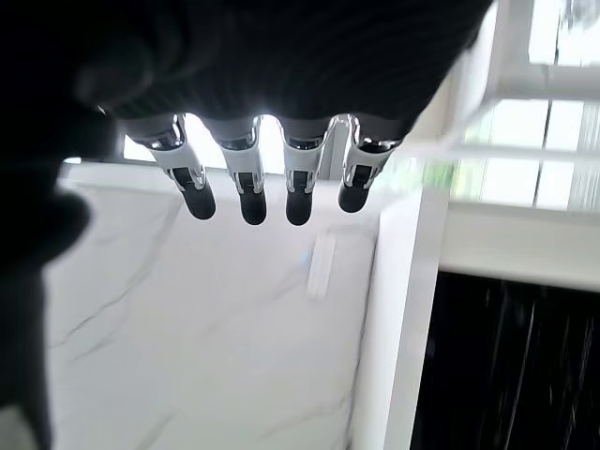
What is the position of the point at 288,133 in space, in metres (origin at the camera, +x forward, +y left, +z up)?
(0.107, -0.001, 0.039)

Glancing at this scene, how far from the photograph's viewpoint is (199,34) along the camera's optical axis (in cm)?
5.4

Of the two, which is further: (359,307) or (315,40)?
(359,307)

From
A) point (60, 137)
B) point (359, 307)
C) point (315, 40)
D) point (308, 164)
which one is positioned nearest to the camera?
point (315, 40)

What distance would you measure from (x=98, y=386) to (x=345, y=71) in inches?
29.57

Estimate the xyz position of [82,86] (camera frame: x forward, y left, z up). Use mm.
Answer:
(63, 43, 32)

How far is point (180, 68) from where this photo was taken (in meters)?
0.061

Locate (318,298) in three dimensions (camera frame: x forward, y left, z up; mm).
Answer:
(566, -62, -113)

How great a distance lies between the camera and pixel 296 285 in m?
0.575

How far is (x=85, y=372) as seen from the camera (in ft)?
2.002

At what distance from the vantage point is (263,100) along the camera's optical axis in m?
0.075

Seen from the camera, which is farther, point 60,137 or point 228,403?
point 228,403

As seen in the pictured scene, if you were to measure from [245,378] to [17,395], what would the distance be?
376mm

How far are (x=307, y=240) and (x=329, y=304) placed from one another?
0.419ft

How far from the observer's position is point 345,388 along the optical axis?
0.552 metres

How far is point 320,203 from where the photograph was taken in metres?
0.563

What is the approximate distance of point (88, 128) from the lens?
8.4 cm

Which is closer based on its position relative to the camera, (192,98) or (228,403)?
(192,98)

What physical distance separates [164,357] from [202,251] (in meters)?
0.229

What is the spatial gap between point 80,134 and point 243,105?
0.049 m

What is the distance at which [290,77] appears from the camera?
6.8cm

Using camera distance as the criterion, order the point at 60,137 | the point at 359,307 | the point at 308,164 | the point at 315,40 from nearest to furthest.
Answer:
1. the point at 315,40
2. the point at 60,137
3. the point at 308,164
4. the point at 359,307

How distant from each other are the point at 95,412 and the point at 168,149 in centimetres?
71.5
